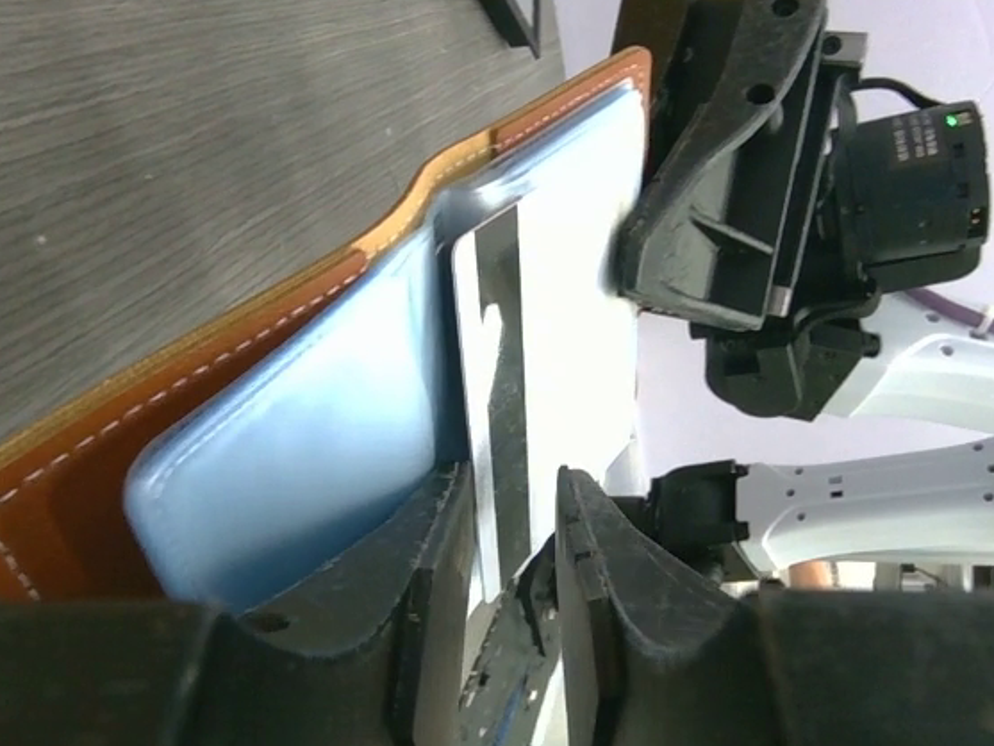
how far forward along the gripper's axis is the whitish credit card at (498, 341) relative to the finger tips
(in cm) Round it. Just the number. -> 1
